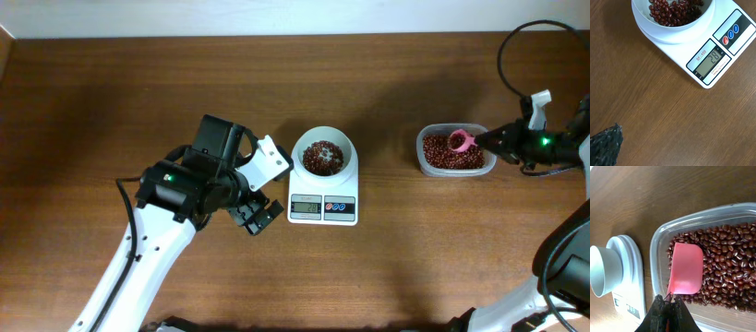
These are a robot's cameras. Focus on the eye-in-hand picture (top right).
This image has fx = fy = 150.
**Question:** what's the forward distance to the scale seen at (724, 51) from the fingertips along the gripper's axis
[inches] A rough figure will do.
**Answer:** ~8 in.

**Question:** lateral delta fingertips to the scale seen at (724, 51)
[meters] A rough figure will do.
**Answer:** Right by 0.05 m.

